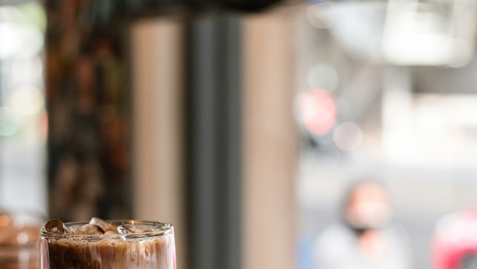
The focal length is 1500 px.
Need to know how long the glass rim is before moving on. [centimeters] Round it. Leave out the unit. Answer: 8
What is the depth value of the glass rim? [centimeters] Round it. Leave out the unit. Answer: 92
